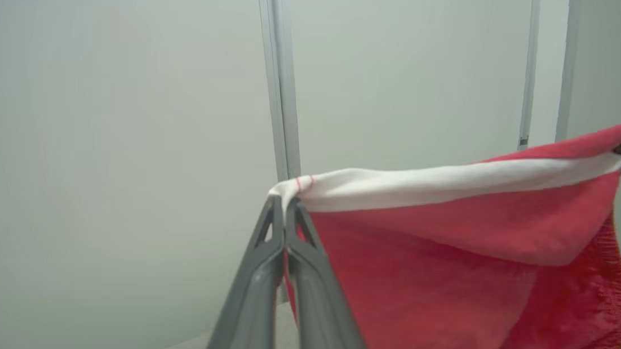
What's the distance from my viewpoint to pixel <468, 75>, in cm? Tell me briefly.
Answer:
Close to 95.5 centimetres.
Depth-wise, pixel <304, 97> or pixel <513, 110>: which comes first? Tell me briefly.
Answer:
It looks like pixel <304, 97> is nearer.
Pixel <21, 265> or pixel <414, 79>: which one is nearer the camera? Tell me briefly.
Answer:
Pixel <21, 265> is the nearer one.
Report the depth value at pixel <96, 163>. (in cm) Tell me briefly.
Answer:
Estimated at 50.7 centimetres.
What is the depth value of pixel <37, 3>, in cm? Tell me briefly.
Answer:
It's roughly 42.8 centimetres from the lens.
